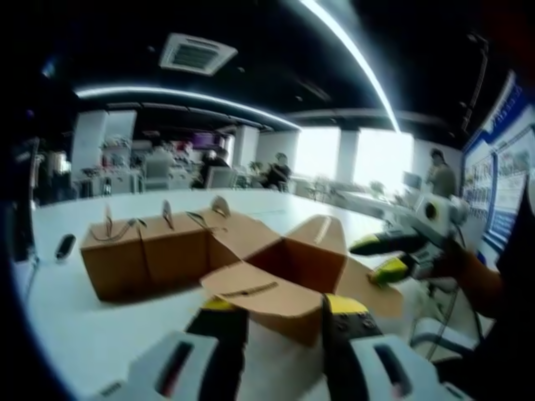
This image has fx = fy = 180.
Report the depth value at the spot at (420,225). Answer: Somewhere near 21.7 centimeters.
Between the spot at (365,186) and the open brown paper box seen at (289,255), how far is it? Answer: The distance is about 458.0 centimeters.
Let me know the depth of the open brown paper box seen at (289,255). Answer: It's about 25.1 centimeters away.
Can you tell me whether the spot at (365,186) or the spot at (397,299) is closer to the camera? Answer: It looks like the spot at (397,299) is nearer.
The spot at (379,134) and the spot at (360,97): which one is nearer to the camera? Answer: Pretty sure it's the spot at (360,97).
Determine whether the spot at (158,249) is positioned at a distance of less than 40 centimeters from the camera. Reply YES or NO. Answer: YES
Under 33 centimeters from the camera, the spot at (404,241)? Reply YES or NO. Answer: YES
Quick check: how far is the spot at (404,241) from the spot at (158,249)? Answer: I get 35.4 centimeters.
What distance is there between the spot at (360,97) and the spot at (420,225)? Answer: My estimate is 375.8 centimeters.
